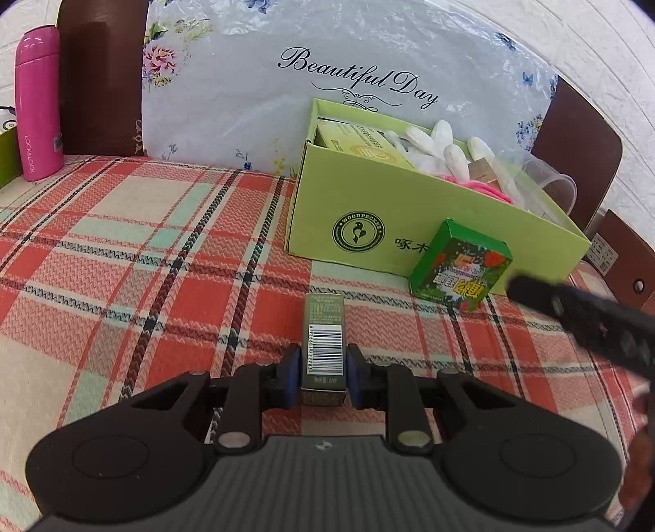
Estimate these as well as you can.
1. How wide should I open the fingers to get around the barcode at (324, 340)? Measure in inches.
0.6 inches.
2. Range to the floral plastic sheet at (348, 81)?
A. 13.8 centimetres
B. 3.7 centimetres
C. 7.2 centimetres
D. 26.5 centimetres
D. 26.5 centimetres
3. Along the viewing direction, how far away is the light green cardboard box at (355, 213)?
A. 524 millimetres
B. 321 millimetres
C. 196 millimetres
C. 196 millimetres
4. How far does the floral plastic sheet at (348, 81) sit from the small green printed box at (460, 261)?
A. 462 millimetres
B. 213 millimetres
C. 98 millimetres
B. 213 millimetres
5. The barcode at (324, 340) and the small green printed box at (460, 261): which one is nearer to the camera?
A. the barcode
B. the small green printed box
A. the barcode
